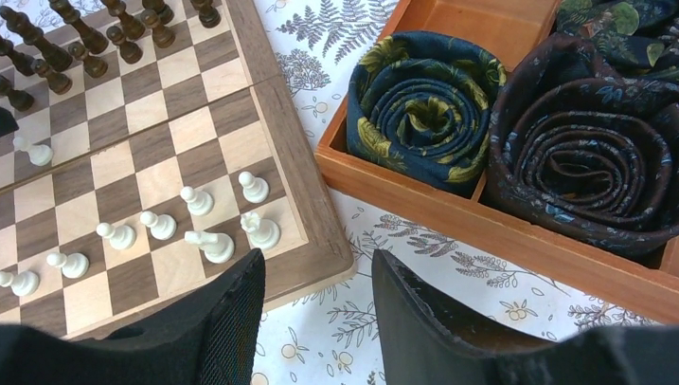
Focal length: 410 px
Question: Give the depth of the spot at (558,319) relative to the camera. Give it in metres. Format: JSON
Answer: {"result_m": 0.223}

Question: Which one's nearer, the spot at (453,342) or the spot at (9,141)? Format: JSON
Answer: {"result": "spot at (453,342)"}

Question: Judging by depth only, is the spot at (314,91) nearer to the viewer than the spot at (677,71)? Format: JSON
Answer: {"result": false}

